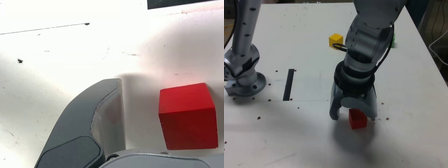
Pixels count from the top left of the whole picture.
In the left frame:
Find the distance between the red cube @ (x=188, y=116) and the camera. 12.7cm
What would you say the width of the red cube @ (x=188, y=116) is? 3.9cm
